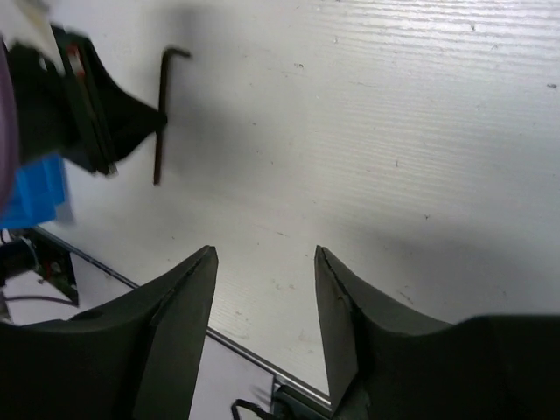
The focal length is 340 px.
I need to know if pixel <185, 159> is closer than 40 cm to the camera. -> yes
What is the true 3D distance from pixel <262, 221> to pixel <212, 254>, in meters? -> About 0.176 m.
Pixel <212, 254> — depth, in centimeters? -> That's 13.6 cm.
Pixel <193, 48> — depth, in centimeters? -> It's about 29.3 cm away.
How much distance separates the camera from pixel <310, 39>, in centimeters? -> Estimated at 23.8 cm.
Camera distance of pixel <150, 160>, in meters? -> It's roughly 0.370 m from the lens.
